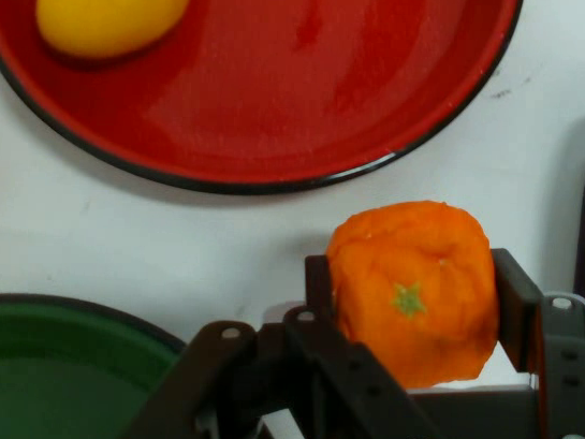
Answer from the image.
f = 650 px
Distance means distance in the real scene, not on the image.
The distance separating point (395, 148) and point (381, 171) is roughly 3.1 centimeters.
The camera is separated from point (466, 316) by 16.7 centimeters.
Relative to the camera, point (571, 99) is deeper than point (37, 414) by 5.8 centimeters.
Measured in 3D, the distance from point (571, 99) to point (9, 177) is 25.1 centimeters.
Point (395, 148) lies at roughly 25.2 centimeters from the camera.
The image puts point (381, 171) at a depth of 28.2 centimeters.
